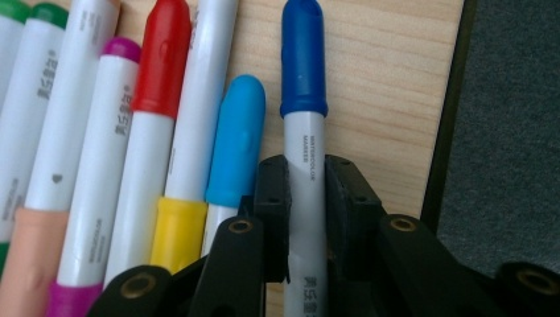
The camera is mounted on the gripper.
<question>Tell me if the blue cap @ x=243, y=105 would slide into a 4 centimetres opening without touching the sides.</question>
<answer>Yes</answer>
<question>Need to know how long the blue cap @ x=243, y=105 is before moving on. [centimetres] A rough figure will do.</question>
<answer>5 centimetres</answer>
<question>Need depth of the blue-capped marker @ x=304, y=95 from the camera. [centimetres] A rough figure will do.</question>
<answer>8 centimetres</answer>
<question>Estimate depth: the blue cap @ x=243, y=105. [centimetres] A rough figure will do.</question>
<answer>10 centimetres</answer>
